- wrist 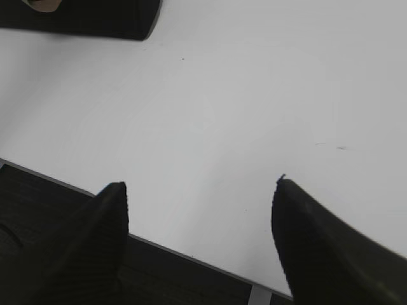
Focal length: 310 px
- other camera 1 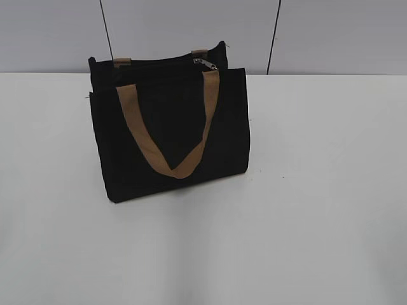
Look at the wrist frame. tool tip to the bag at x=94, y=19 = 13.5 inches
